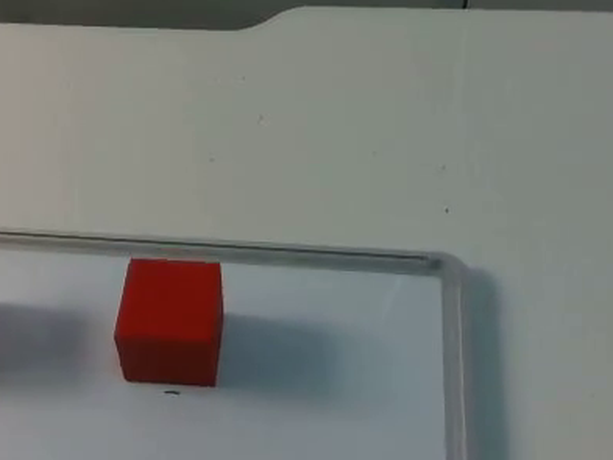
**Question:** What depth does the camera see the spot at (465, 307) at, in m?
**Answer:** Looks like 0.546 m.

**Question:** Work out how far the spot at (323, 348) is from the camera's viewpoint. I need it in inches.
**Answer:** Approximately 20.7 in.

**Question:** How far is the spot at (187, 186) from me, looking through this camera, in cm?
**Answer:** About 60.7 cm from the camera.

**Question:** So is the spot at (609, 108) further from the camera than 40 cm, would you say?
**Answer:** yes

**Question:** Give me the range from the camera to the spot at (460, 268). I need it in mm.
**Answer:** Around 561 mm.

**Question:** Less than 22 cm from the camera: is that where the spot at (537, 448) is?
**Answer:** no

